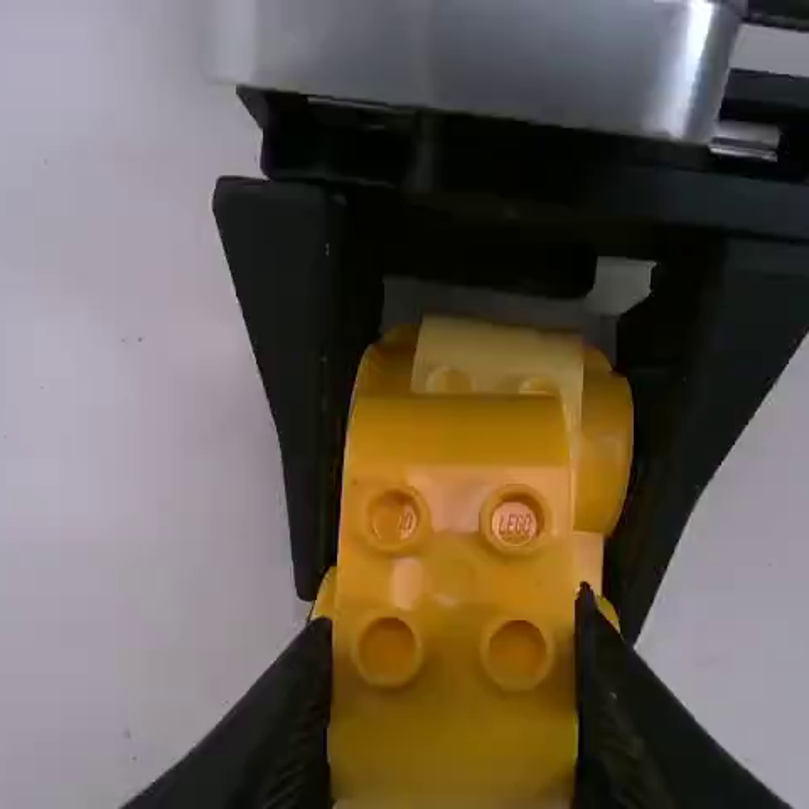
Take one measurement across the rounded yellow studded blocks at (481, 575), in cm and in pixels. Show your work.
Actual size ≈ 3.2 cm
Edge pixels: (338, 551), (577, 592)
Size in pixels = √((577 − 338)² + (592 − 551)²) = 242 px
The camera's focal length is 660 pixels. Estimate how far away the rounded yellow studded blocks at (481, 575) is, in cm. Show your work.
Depth = focal length × actual size / size in pixels = 660 × 3.2 / 242 = 8.7 cm
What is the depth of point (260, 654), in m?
0.138
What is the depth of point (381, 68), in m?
0.064
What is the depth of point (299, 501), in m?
0.119
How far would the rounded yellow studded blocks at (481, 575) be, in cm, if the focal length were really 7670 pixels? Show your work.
Depth = focal length × actual size / size in pixels = 7670 × 3.2 / 242 = 101.4 cm
